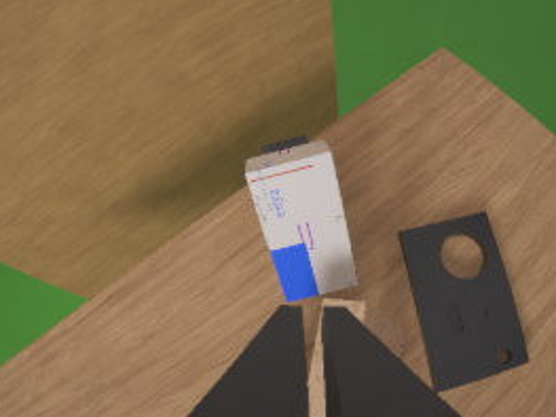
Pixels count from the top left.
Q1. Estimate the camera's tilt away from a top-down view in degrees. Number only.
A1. 26

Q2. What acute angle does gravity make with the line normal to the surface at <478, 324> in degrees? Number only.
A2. 1

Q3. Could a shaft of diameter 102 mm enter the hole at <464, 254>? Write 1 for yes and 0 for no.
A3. 0

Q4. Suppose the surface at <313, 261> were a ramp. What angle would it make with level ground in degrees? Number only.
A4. 51

